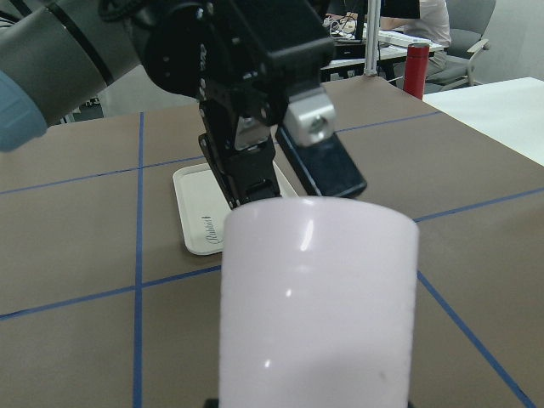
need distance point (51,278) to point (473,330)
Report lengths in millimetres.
approx. 616 millimetres

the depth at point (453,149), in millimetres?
approx. 879 millimetres

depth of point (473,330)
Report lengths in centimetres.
approx. 48.4 centimetres

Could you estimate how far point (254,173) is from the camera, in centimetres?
approx. 33.5 centimetres

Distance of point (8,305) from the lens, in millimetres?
approx. 580 millimetres

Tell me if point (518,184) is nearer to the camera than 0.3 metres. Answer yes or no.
no

